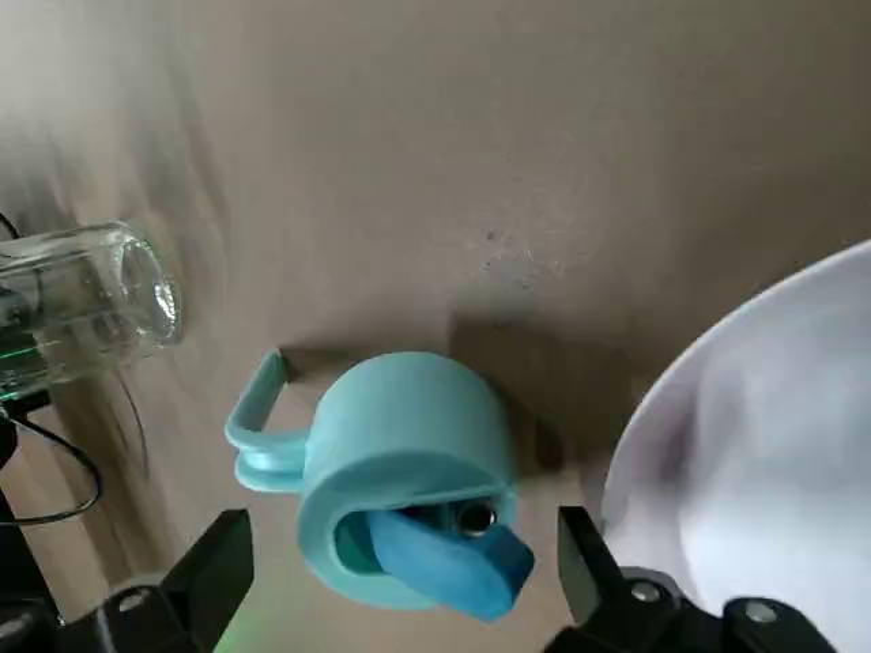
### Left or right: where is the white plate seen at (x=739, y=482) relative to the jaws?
right

